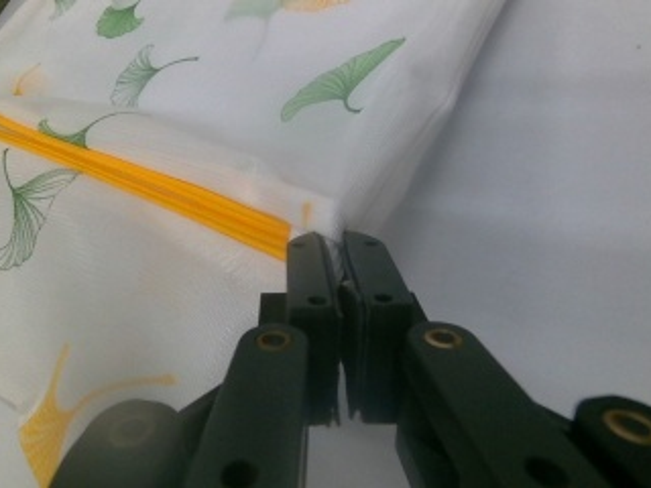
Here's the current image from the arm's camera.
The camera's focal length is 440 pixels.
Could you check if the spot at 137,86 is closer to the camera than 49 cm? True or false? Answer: True.
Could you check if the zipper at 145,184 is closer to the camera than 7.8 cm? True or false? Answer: False.
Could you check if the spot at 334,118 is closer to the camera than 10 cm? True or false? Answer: False.
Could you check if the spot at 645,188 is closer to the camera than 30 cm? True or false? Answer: True.
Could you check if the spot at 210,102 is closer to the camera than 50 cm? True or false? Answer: True.
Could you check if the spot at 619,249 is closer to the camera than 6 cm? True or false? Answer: False.
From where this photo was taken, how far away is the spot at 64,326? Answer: 18.3 cm.
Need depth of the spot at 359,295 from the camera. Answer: 8.1 cm.
